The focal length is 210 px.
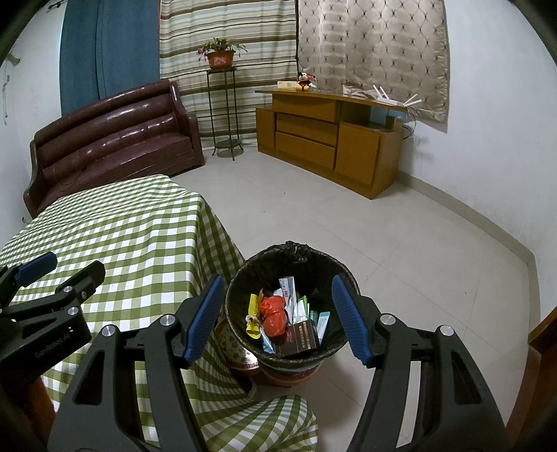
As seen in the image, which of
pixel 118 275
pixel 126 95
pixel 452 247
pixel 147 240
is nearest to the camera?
pixel 118 275

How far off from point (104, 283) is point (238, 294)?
0.733ft

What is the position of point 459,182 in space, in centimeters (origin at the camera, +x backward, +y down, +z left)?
(-122.4, -33.5, -142.5)

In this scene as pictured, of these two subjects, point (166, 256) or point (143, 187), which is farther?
point (143, 187)

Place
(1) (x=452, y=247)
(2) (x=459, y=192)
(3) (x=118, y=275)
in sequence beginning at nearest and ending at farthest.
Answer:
(3) (x=118, y=275) < (1) (x=452, y=247) < (2) (x=459, y=192)

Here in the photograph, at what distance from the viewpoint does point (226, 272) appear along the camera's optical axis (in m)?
0.472

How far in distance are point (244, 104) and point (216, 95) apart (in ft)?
1.050

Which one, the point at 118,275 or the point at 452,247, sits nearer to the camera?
the point at 118,275

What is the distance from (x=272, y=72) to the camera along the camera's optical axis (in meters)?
1.921

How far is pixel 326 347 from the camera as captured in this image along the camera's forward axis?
0.301 m

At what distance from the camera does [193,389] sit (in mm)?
132

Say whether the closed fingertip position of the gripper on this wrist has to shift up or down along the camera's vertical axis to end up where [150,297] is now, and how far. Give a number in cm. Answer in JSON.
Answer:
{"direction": "down", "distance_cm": 4.1}

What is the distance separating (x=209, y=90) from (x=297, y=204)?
156.4 centimetres

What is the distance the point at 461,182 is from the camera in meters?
1.214

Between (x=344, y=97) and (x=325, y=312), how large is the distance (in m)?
1.299

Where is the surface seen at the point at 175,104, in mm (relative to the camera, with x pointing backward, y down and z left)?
(-1856, -1304, 1110)

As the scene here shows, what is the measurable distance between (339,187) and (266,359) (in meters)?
1.483

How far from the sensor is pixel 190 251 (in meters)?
0.252

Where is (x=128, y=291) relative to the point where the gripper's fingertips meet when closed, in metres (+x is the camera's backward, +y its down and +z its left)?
(-0.069, 0.042, 0.177)

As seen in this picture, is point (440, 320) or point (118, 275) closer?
point (118, 275)

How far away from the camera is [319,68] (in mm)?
1692

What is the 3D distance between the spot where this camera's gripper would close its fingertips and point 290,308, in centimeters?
27.1

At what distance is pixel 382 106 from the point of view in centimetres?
109.5

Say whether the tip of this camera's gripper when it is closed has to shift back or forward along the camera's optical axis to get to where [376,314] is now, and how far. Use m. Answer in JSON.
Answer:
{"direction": "back", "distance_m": 0.048}

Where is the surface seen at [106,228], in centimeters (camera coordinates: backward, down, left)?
(-29.1, 0.6, 30.6)

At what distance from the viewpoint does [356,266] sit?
0.984 m

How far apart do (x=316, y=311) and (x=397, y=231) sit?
40.37 inches
